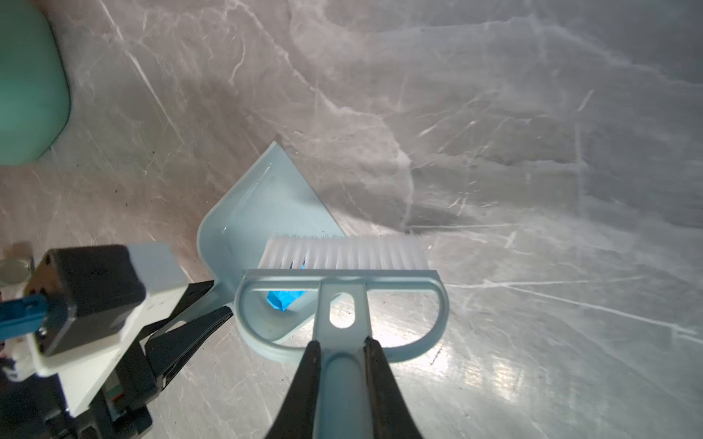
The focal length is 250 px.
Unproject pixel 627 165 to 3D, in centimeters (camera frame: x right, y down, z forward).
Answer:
(15.6, -2.4, 13.5)

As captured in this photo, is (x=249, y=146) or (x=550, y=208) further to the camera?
(x=249, y=146)

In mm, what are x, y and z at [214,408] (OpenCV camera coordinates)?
(-140, 201, 269)

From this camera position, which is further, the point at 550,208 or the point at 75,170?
the point at 75,170

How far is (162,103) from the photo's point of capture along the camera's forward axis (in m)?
0.269

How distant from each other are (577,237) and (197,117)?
0.322 meters

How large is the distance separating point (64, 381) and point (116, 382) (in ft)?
0.073

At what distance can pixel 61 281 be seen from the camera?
0.302ft

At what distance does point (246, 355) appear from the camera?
0.247 meters

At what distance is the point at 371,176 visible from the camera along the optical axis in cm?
18.8

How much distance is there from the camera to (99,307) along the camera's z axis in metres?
0.095

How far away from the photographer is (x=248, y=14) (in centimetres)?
22.1

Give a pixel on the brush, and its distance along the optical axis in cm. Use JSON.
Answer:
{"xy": [342, 274], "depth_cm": 11.9}

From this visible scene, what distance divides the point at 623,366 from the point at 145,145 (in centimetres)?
44.0

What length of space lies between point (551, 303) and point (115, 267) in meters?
0.233

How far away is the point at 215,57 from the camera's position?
237 millimetres

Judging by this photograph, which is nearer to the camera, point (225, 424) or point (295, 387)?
point (295, 387)

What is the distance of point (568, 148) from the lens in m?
0.144
